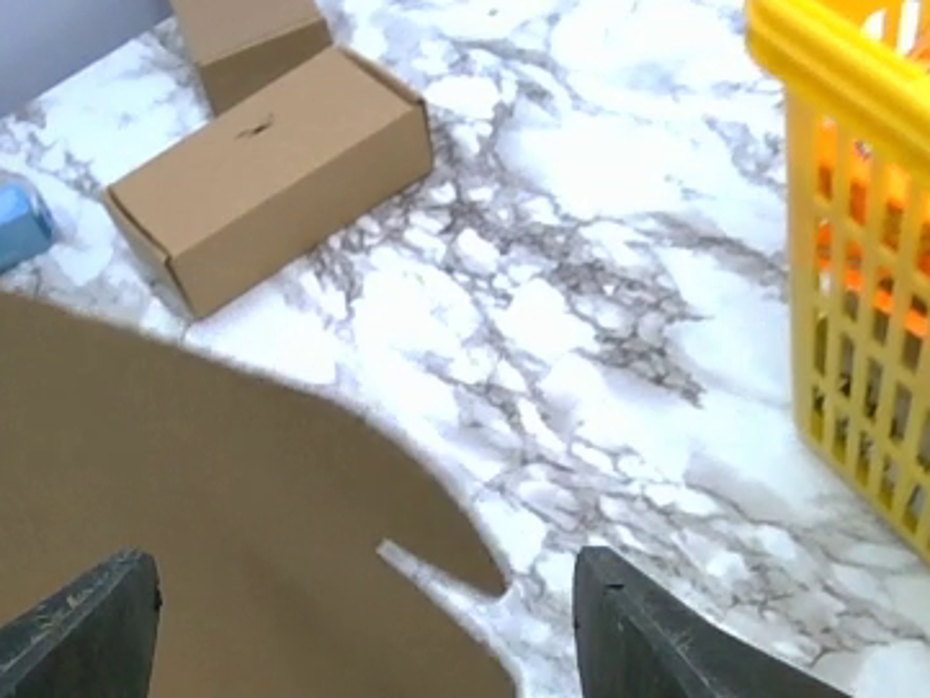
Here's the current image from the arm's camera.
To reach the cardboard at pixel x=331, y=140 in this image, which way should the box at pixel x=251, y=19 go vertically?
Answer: Down
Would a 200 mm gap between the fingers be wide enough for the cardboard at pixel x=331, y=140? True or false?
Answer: True
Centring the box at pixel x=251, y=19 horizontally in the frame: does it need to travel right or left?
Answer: Right
